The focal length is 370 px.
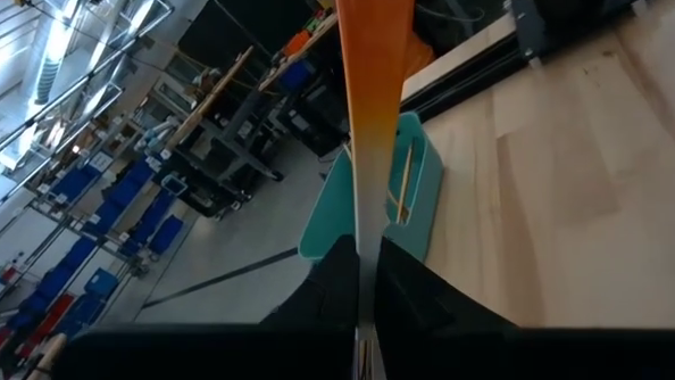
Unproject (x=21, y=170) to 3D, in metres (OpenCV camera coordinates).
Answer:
(-4.169, -0.262, 4.770)

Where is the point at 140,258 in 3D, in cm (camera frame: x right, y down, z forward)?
(-279.8, 97.6, 516.3)

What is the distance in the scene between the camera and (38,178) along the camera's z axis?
4.833 metres

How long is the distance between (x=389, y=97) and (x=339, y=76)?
2.884 meters

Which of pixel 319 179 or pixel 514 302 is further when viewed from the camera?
pixel 319 179

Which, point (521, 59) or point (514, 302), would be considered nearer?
point (514, 302)

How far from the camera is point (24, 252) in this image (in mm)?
4445

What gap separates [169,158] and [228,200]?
0.750 meters

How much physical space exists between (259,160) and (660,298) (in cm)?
358.9

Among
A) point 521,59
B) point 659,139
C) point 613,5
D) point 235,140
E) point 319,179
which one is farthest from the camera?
point 235,140

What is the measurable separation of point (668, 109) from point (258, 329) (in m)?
0.396

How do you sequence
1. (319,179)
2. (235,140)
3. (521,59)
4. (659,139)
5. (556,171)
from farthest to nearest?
(235,140) → (319,179) → (521,59) → (556,171) → (659,139)

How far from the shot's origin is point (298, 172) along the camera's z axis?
341.5 centimetres

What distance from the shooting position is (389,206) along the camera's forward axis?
0.451 m

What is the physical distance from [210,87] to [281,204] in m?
1.569

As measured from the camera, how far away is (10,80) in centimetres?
475.6

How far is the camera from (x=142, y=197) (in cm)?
535.0

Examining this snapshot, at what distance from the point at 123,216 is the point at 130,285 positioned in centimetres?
98.7

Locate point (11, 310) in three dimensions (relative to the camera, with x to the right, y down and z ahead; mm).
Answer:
(-3743, 1379, 4150)

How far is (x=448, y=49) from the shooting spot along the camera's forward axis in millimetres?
2533

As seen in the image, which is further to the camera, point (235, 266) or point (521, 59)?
point (235, 266)

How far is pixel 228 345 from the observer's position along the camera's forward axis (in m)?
0.034

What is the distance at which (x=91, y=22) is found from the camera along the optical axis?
4787 mm
